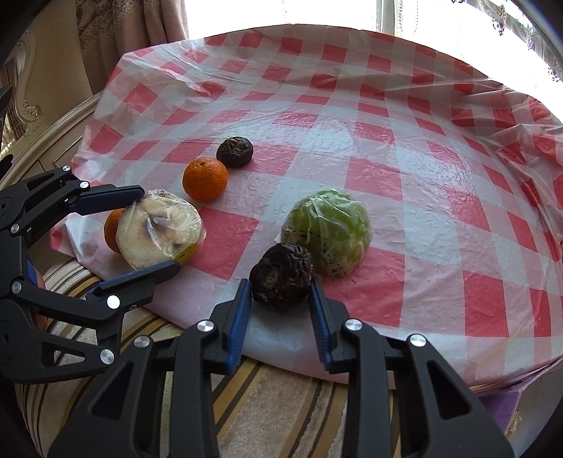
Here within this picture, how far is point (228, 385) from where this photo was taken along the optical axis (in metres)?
0.089

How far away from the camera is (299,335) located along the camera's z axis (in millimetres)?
111

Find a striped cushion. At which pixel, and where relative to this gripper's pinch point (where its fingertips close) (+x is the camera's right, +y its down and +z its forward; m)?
[281, 404], offset (-0.001, 0.050, -0.046)

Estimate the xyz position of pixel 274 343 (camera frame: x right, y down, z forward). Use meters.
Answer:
(-0.004, 0.061, 0.108)

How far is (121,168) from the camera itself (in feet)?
0.822

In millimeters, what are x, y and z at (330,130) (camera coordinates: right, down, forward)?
(65, -133, 259)

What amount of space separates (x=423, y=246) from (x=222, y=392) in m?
0.167

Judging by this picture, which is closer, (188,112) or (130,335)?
(130,335)

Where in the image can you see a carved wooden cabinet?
(31, 116)

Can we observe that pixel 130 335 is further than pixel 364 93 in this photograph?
No

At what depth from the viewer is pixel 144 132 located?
0.316 metres

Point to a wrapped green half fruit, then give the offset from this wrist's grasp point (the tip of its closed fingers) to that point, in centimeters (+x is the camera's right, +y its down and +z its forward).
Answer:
[327, 236], offset (2.5, -3.4, -0.7)

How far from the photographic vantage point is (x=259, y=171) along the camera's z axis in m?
0.207

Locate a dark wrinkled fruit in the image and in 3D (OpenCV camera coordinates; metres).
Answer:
(281, 277), at (0.001, 0.023, 0.111)

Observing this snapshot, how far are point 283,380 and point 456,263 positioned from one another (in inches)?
5.98

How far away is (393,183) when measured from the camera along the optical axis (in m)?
0.188

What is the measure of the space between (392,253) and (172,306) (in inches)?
6.13

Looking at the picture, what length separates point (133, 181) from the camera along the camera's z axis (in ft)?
0.730

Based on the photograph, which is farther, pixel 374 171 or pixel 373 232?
pixel 374 171

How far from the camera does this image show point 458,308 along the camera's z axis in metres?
0.108

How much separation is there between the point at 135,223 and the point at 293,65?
50.2 cm
